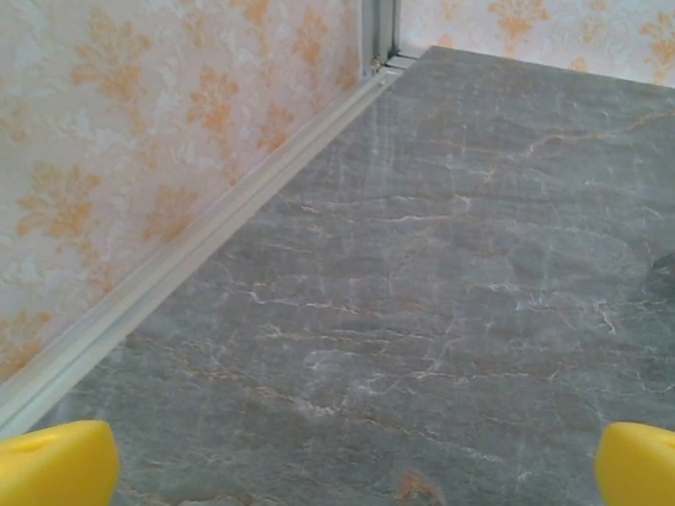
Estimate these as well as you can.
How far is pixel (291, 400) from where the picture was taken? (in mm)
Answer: It's about 231 millimeters away.
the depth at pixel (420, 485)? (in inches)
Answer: Its depth is about 7.8 inches.
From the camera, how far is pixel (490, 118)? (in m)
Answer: It's roughly 0.409 meters from the lens.
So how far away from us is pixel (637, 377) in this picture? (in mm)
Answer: 228 millimeters from the camera.
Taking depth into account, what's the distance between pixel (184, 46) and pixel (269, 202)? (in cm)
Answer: Somewhere around 12.5 centimeters.
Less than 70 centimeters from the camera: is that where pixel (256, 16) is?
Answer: yes
